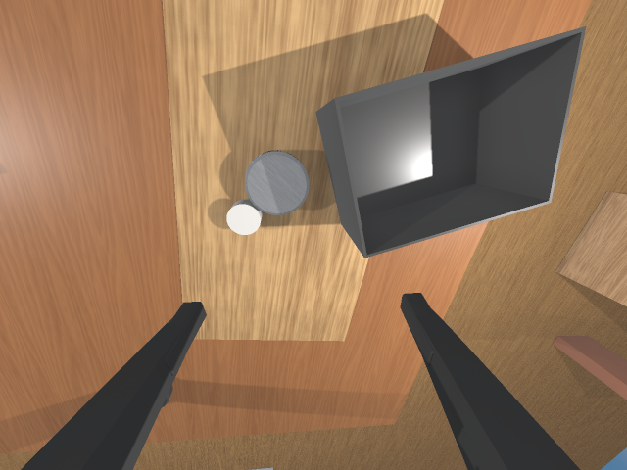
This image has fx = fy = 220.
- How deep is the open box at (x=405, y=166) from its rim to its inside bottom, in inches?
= 4
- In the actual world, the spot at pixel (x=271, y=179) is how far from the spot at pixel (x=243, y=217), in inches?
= 3
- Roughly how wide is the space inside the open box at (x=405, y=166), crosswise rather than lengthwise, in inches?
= 6
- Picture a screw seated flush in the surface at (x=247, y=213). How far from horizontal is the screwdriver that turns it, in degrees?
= 90
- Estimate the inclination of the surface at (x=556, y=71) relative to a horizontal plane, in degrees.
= 90
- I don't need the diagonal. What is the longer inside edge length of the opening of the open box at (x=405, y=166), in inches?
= 9
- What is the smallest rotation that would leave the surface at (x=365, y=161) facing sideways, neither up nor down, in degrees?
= 90
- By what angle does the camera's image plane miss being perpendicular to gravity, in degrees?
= 25
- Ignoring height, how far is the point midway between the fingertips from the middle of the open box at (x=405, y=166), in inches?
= 7
